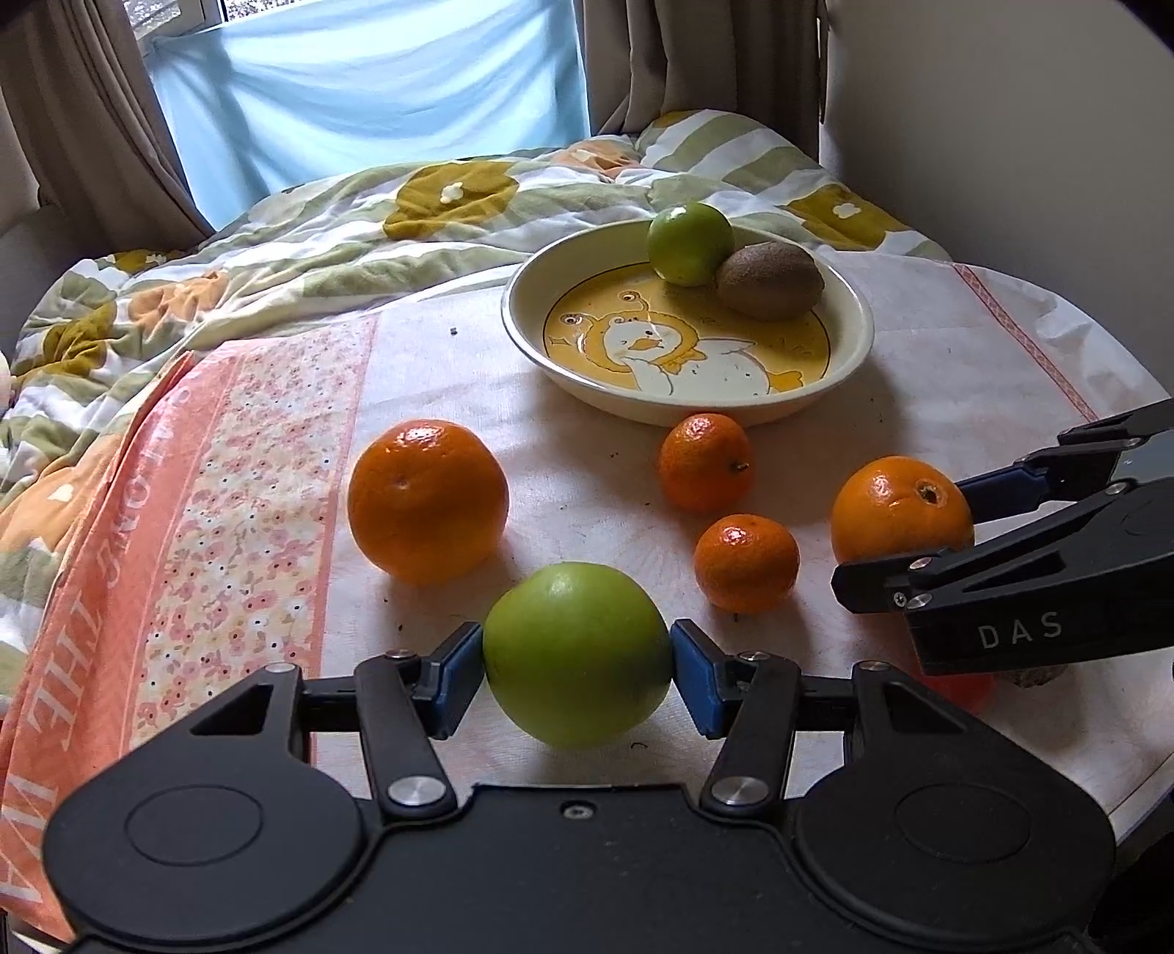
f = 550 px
Input: In a depth image where larger numbers mean farther from the camera, which would have the smaller value, the green apple or the kiwi?
Output: the green apple
Input: If I put my fingers on the left side of the kiwi, from the camera's view, are they between the kiwi and the green apple?
Output: yes
Input: Looking at a transparency of this image from its reverse side, is the cream bowl seen at [855, 316] to the left or right?
Output: left
Input: If the kiwi were turned to face away from the green apple, which way would it face in the image, left or right?
Output: right
Input: If the cream bowl seen at [855, 316] were dragged vertically to the bottom of the photo, would the bottom-right quarter contain it?
Output: yes
Input: Suppose someone insists the kiwi is not farther from the camera than the green apple. Are they wrong or right?
Output: wrong
